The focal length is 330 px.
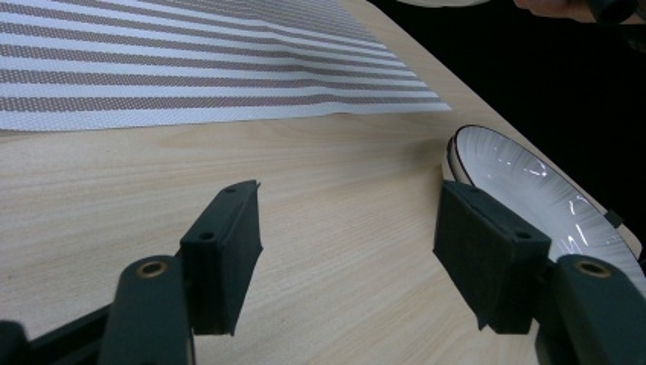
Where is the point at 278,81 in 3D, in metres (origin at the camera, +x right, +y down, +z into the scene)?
(-0.039, -0.087, 0.283)

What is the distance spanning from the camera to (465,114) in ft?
1.460

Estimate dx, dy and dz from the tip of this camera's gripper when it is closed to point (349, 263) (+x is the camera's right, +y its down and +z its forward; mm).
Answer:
(5, 38, 73)

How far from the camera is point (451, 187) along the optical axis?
9.7cm

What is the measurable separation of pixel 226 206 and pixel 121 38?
21.2 centimetres

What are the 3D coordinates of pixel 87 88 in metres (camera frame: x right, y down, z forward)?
(-0.132, -0.053, 0.184)

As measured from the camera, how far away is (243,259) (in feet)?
0.272

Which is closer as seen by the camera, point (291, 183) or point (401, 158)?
point (291, 183)

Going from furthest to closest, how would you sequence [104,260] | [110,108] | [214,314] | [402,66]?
1. [402,66]
2. [110,108]
3. [104,260]
4. [214,314]

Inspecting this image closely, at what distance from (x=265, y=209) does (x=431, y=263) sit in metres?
0.115

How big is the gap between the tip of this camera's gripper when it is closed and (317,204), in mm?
94

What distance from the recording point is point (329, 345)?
0.491 ft

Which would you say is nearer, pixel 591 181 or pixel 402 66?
pixel 402 66

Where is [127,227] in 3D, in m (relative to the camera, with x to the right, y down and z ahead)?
(-0.086, 0.020, 0.144)

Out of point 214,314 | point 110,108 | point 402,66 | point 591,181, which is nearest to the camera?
point 214,314

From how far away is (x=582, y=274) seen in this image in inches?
2.44

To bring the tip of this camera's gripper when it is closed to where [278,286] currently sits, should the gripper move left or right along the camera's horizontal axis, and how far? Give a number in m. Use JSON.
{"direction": "left", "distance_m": 0.031}

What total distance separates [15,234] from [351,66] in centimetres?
33.1

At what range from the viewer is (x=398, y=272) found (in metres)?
0.198

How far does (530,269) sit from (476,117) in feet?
1.433

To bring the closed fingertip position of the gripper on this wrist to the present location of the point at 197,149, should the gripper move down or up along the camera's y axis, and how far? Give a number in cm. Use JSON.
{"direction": "up", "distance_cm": 2.7}

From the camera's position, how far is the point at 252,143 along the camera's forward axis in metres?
0.216

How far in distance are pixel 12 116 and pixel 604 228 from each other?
422 millimetres

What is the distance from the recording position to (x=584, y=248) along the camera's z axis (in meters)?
0.286

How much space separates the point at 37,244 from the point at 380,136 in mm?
247

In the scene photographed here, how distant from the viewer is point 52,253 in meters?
0.125

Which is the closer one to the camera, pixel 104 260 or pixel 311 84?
pixel 104 260
